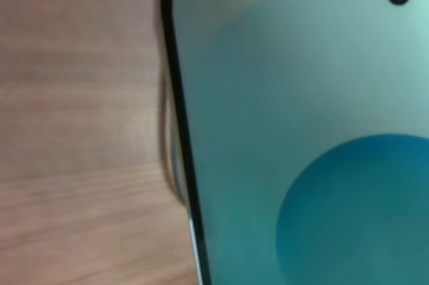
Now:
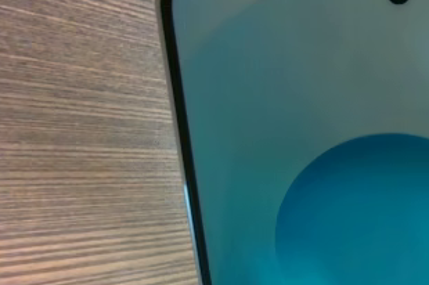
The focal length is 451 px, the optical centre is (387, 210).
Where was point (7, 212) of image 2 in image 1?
out of view
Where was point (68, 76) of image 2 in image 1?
out of view
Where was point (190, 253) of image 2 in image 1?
[116, 205]
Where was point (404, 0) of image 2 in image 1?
moved
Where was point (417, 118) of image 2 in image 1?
moved
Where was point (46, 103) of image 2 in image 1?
out of view
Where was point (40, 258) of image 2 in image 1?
out of view
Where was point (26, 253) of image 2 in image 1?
out of view
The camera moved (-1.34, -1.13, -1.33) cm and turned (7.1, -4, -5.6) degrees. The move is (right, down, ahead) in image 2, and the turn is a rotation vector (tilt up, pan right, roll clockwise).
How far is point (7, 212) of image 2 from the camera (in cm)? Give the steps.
Match in image 1: out of view, so can't triangulate
Estimated depth ≈ 16.9 cm
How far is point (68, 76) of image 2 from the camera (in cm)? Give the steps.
Match in image 1: out of view, so can't triangulate
Estimated depth ≈ 15.2 cm
